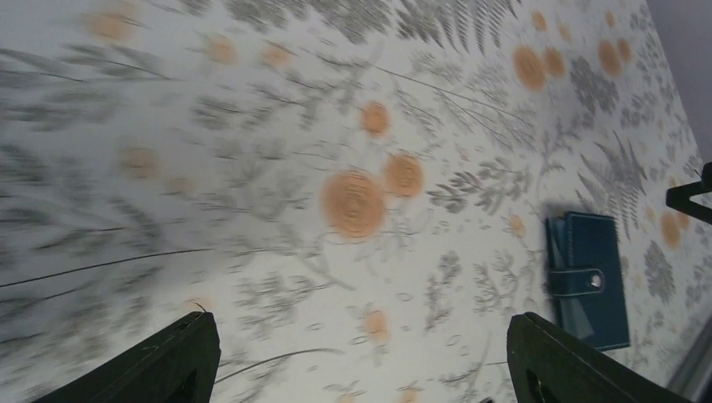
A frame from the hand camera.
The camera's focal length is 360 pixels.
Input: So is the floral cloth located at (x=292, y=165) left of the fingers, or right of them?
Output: I'd say left.
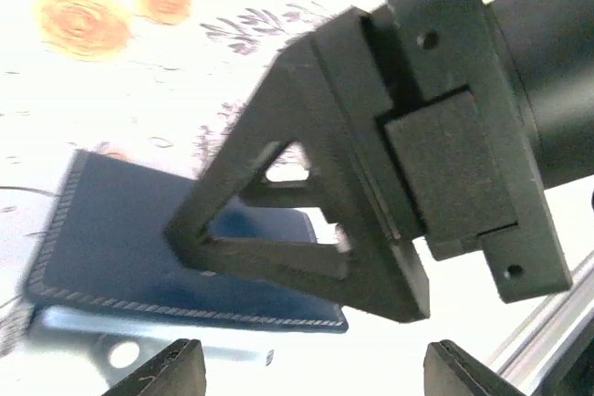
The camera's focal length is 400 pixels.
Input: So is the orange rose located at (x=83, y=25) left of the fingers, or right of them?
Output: I'd say left.
